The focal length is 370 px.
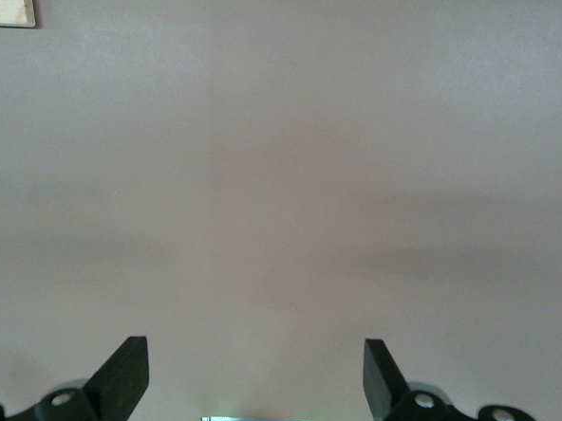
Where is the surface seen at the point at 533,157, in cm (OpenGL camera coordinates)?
(36.0, 7.5, -51.4)

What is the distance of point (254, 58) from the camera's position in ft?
1.604

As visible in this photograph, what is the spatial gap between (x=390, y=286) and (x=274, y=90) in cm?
34.5

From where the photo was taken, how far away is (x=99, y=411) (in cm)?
11.3

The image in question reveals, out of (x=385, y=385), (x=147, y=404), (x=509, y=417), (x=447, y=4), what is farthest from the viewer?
(x=147, y=404)

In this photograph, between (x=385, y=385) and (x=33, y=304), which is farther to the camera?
(x=33, y=304)

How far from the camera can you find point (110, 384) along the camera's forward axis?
0.117 metres

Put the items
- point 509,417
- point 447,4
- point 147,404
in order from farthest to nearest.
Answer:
point 147,404 > point 447,4 > point 509,417

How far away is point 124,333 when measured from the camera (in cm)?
61.5

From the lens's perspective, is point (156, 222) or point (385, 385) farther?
point (156, 222)

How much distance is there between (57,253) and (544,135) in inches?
29.29

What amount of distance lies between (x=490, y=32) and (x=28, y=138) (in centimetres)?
65.1

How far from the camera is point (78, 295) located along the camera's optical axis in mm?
597

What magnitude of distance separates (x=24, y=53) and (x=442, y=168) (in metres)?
0.598

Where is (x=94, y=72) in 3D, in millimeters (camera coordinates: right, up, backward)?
(-254, 188, -500)

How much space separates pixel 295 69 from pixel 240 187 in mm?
180

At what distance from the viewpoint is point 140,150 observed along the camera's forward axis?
52.7 cm

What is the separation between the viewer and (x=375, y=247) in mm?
559

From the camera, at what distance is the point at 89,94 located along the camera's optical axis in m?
0.508

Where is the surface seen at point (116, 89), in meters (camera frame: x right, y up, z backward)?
(-0.226, 0.167, -0.505)

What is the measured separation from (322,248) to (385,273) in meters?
0.108

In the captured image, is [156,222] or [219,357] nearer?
[156,222]

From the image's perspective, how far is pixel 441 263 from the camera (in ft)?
1.845
